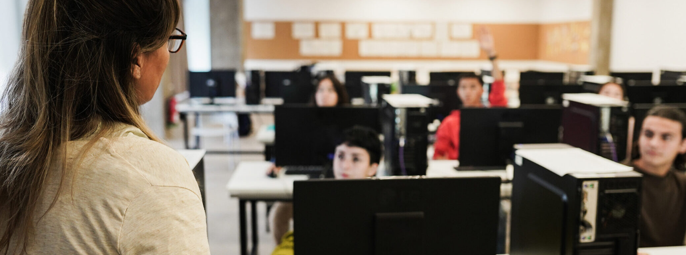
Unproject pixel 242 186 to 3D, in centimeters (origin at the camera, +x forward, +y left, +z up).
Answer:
(293, 53, -31)

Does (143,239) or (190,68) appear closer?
(143,239)

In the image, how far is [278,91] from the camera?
22.1ft

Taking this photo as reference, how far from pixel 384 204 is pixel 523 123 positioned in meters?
1.90

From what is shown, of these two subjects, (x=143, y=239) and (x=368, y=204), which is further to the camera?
(x=368, y=204)

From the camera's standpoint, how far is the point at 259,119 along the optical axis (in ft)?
32.5

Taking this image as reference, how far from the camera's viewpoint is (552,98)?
17.1 ft

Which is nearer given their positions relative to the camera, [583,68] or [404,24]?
[583,68]

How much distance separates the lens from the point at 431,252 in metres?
1.41

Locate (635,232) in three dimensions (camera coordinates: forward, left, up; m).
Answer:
(1.38, -0.75, -0.27)

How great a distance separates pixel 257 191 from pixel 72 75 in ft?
7.19

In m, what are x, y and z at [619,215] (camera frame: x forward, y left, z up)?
(1.36, -0.70, -0.22)

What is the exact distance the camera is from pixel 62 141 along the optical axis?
28.0 inches

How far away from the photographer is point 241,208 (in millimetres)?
2899

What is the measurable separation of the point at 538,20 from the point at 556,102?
733 cm

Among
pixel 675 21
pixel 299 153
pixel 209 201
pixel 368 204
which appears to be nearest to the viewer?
pixel 368 204

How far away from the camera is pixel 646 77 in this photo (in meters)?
6.66

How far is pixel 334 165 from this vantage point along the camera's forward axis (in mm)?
2633

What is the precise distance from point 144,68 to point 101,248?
0.25 metres

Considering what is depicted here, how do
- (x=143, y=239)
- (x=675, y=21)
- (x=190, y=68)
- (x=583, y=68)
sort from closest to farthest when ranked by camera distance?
1. (x=143, y=239)
2. (x=675, y=21)
3. (x=583, y=68)
4. (x=190, y=68)

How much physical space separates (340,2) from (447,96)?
6.80m

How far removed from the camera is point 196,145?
266 inches

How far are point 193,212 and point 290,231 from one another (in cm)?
119
